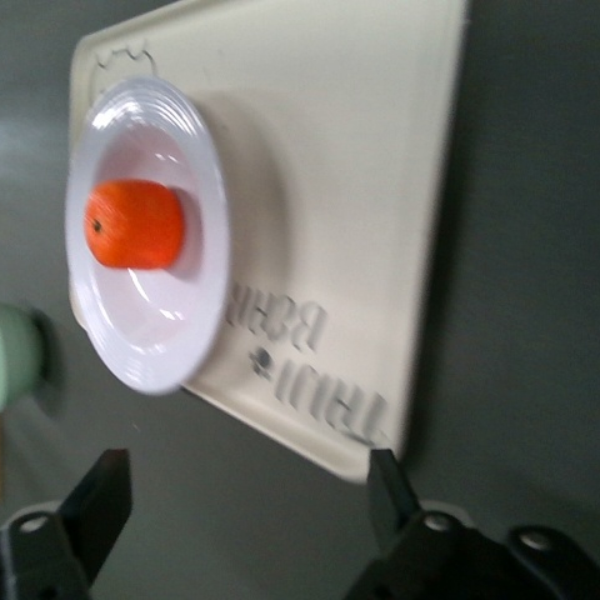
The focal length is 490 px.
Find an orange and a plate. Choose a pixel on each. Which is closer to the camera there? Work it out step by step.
Orange: pixel (133, 215), depth ≈ 31.8 cm
Plate: pixel (151, 321), depth ≈ 37.3 cm
Depths: 31.8 < 37.3
Closer: orange
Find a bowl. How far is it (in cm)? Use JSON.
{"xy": [5, 334], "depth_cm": 55.9}
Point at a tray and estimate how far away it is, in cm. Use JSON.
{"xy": [321, 99], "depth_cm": 26.1}
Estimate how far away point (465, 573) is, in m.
0.099
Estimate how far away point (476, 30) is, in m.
0.201
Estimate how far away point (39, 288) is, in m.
0.589
